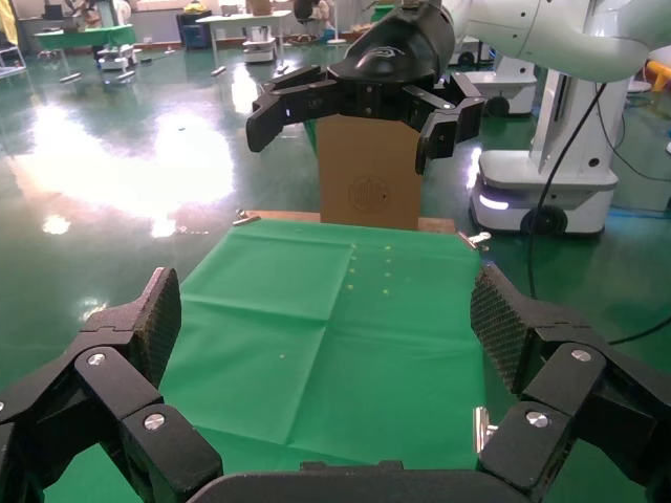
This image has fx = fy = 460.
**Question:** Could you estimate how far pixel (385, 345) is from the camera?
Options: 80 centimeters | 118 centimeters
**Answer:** 80 centimeters

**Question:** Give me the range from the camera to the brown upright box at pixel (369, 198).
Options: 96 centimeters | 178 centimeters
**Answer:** 178 centimeters

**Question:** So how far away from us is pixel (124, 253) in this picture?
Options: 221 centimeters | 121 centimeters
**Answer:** 221 centimeters

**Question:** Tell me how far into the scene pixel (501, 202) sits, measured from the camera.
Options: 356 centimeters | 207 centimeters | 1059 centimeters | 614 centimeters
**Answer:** 207 centimeters

